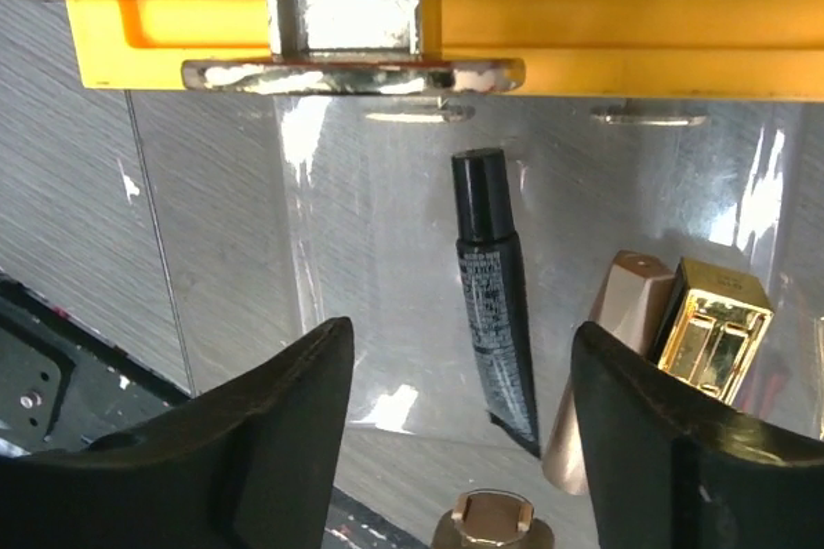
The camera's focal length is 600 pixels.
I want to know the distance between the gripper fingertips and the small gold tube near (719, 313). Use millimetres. 69
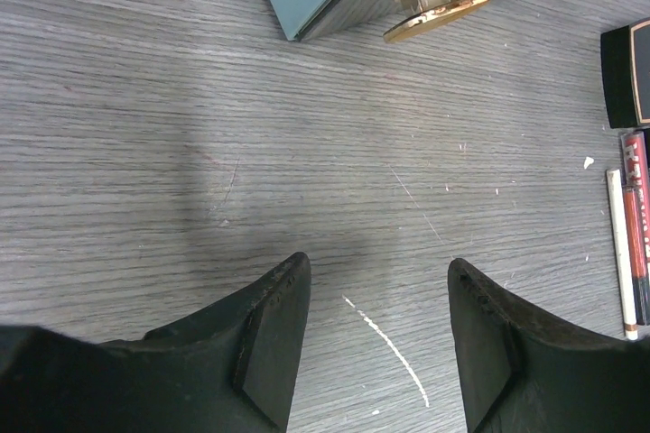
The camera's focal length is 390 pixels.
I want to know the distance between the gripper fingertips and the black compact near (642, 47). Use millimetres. 224
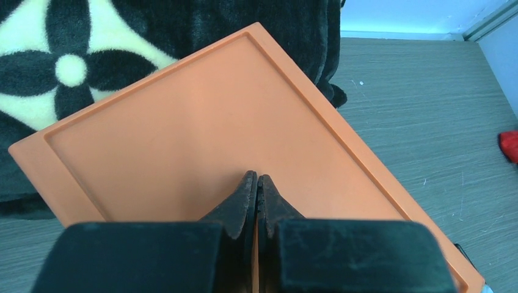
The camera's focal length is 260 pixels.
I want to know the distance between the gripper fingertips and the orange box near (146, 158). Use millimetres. 60
